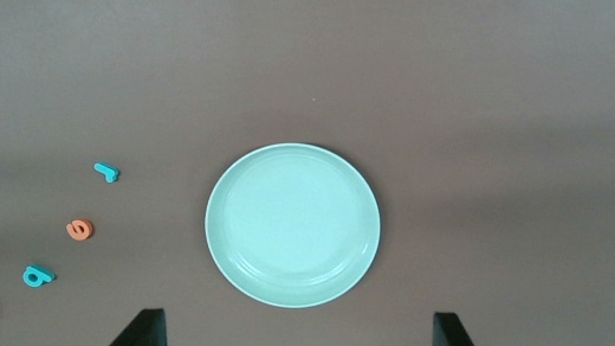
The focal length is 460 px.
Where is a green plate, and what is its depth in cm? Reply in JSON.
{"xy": [292, 224], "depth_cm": 53.9}
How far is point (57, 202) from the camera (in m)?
0.541
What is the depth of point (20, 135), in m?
0.524
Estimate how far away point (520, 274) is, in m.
0.552
